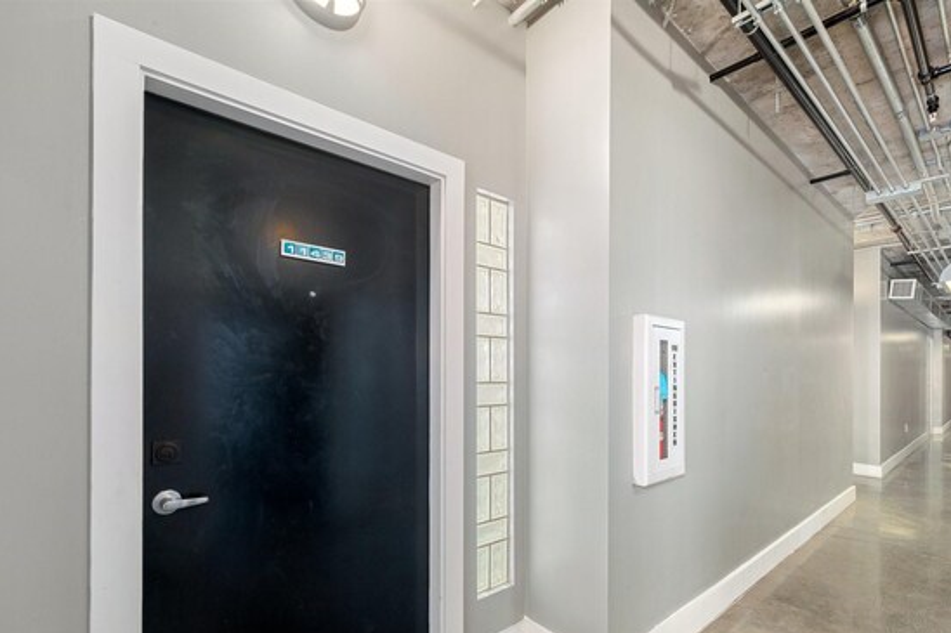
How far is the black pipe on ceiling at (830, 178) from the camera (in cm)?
379.1
